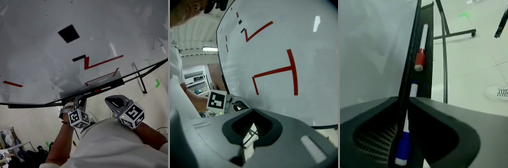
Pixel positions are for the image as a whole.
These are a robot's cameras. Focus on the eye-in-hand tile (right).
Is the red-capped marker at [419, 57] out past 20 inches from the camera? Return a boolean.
false
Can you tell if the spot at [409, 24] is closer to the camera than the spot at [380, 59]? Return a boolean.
false
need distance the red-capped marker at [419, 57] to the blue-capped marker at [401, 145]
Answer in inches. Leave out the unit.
5.4
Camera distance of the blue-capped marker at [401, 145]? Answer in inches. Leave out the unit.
5.9
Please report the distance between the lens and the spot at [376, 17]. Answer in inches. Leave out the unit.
4.7
